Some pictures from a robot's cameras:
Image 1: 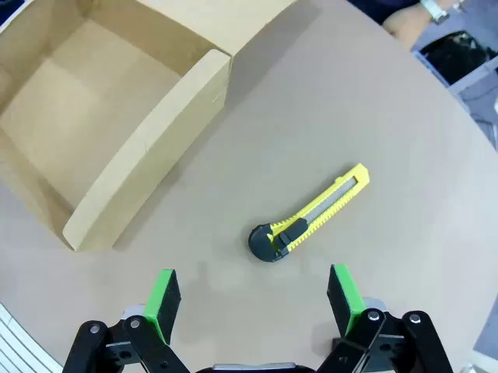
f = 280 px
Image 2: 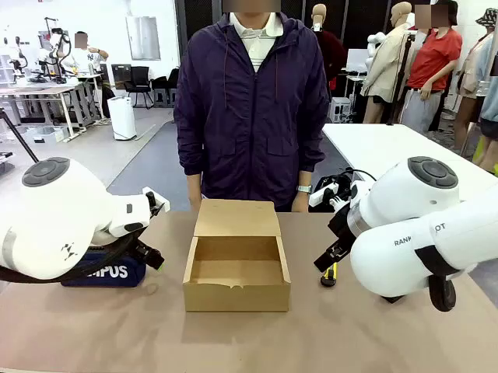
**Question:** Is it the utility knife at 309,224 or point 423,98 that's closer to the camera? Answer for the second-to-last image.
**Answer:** The utility knife at 309,224

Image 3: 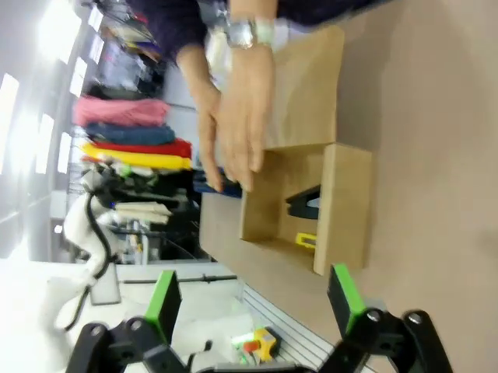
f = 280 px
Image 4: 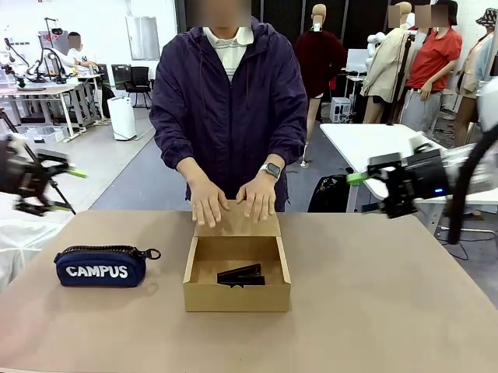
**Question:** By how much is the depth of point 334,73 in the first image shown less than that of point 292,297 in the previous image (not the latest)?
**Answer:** 23.0 cm

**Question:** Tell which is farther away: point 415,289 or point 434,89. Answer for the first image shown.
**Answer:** Point 434,89

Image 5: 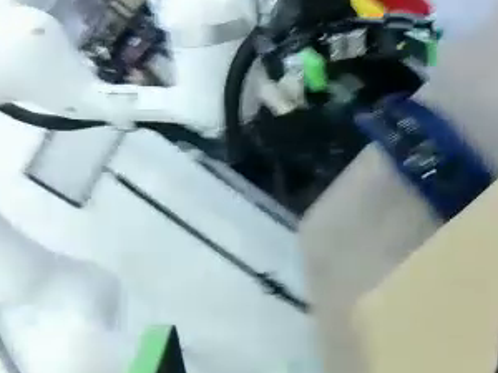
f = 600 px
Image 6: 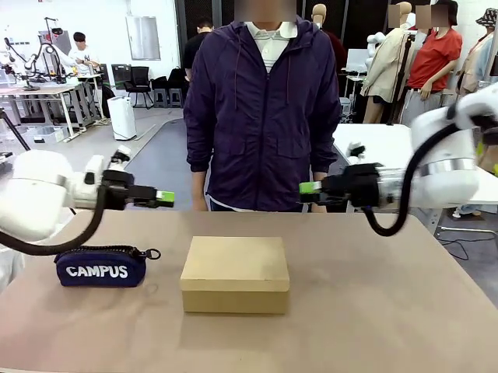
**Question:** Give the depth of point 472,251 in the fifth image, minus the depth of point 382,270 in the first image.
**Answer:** 13.2 cm

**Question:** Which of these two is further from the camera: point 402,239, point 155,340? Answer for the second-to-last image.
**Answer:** Point 402,239

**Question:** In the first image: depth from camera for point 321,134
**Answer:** Approx. 29.2 cm

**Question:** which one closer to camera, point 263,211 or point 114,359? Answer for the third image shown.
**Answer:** Point 114,359

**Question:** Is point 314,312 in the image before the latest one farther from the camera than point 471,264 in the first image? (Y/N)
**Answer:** Y

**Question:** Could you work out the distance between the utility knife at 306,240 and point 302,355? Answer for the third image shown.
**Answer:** Approx. 39.6 cm

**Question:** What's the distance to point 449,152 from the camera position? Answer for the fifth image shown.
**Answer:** Approx. 56.7 cm

